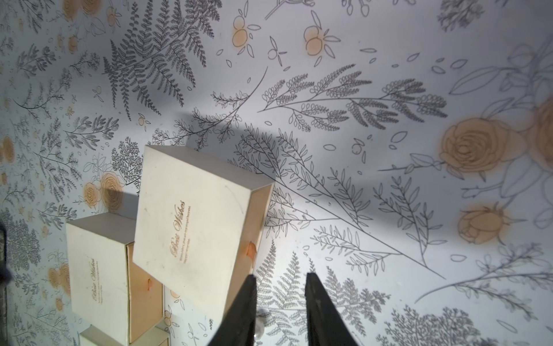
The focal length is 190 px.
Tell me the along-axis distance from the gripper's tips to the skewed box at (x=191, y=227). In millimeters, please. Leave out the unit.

40

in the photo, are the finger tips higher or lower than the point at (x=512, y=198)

lower

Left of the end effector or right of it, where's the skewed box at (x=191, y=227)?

left

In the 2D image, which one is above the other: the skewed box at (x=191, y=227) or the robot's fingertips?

the skewed box at (x=191, y=227)

